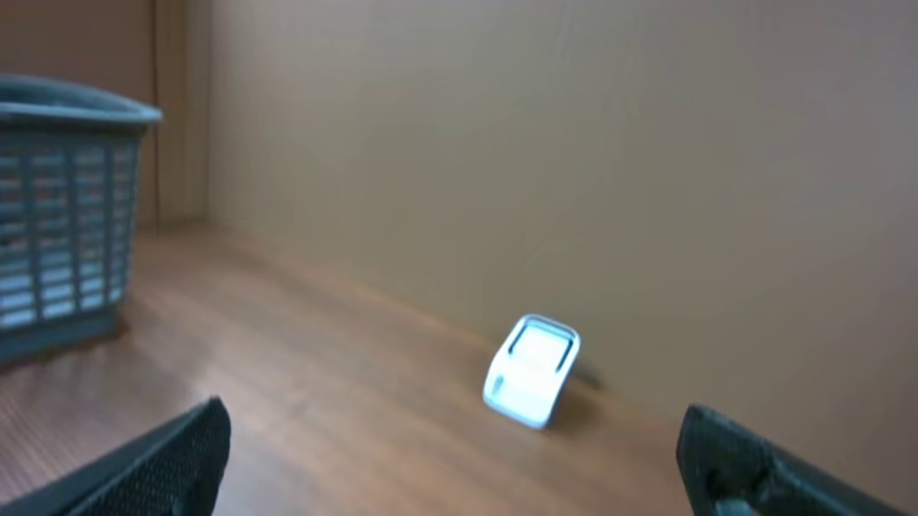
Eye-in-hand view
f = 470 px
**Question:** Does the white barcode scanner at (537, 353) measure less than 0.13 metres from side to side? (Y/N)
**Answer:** Y

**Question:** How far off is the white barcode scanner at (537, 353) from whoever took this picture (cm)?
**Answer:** 60.0

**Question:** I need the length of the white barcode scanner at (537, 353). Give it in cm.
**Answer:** 14.4

